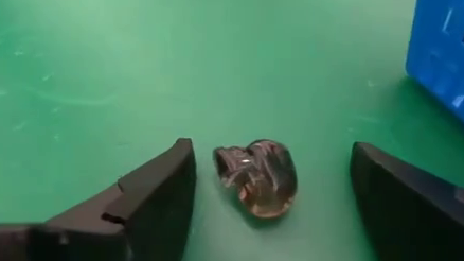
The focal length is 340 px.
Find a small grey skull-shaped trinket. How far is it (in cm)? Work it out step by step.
Location: (256, 178)
Edges: (225, 187), (296, 173)
Apparent size = sqrt((296 - 225)**2 + (187 - 173)**2) = 72 px
Actual size ~ 2.1 cm
Distance from the camera = focal length * actual size / apparent size = 340 * 2.1 / 72 = 9.9 cm
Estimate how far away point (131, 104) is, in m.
0.12
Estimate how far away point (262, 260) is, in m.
0.09
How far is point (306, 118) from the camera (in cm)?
11.7
